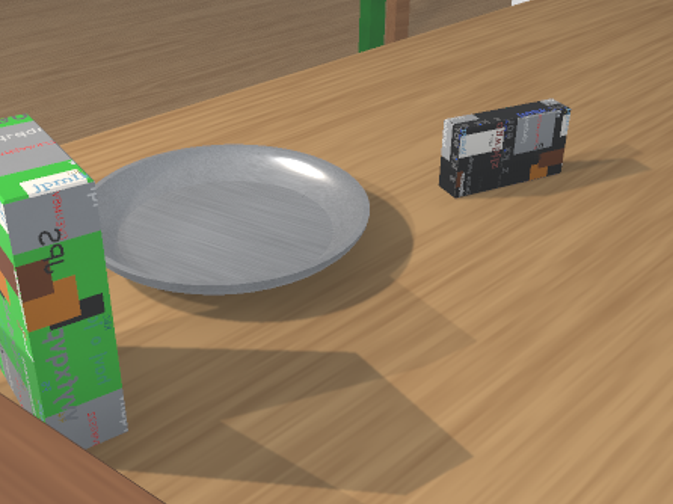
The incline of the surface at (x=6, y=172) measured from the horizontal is 0 deg.
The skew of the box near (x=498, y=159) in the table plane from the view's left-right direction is 27 deg.
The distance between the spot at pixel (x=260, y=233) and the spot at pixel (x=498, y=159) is 139mm.
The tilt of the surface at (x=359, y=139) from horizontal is 0 deg.
